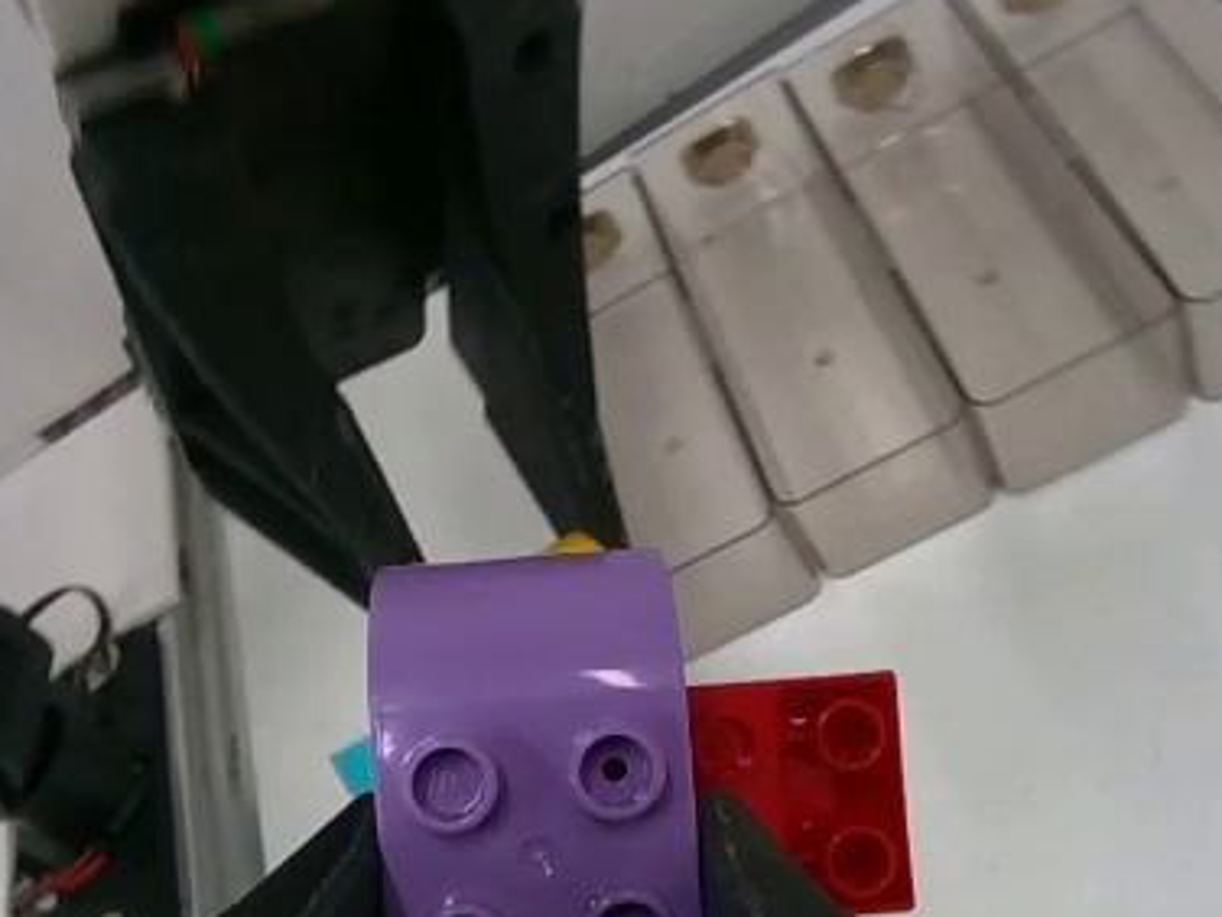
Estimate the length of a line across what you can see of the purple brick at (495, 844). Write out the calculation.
Physical size ≈ 3.1 cm
Opposite edges: (385, 852), (693, 830)
Size in the image = sqrt((693 - 385)^2 + (852 - 830)^2) = 309 px
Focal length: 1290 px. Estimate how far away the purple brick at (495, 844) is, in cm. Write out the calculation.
Distance = focal length * physical size / size in the image = 1290 * 3.1 / 309 = 12.9 cm
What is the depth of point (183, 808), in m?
0.628
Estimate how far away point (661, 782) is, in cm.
12.5
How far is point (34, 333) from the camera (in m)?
0.804
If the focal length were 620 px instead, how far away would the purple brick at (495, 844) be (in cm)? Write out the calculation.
Distance = focal length * physical size / size in the image = 620 * 3.1 / 309 = 6.2 cm
